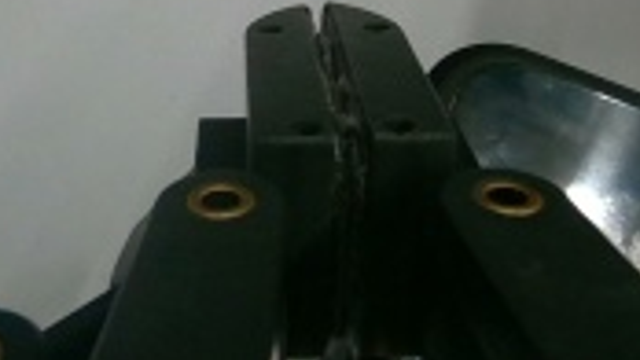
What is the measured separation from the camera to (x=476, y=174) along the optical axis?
0.082 m

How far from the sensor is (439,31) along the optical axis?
24.9cm

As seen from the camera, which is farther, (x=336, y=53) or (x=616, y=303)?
(x=336, y=53)

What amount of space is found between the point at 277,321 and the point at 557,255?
0.98 inches

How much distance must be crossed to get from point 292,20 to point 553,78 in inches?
1.62

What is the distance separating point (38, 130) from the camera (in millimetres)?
192

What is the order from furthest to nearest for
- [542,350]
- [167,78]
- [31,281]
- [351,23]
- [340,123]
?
[167,78] → [31,281] → [351,23] → [340,123] → [542,350]

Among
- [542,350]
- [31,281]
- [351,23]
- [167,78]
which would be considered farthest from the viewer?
[167,78]

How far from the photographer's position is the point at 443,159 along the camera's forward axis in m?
0.085

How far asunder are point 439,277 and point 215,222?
23mm

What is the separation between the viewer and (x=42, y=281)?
0.179 metres

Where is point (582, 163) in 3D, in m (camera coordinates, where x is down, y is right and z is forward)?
(-0.003, 0.041, 0.127)

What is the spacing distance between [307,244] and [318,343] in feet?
0.037

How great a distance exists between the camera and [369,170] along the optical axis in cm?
8.4

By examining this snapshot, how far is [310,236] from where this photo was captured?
0.086 m

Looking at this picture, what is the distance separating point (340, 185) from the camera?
0.087m

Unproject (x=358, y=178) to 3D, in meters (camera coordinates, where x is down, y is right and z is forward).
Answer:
(0.000, 0.004, 0.088)

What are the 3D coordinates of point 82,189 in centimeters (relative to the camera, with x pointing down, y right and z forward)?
(0.2, -5.7, 19.0)

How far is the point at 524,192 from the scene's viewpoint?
8.0cm

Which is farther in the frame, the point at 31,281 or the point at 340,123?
the point at 31,281

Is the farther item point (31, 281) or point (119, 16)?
point (119, 16)

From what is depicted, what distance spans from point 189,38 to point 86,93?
0.110 feet
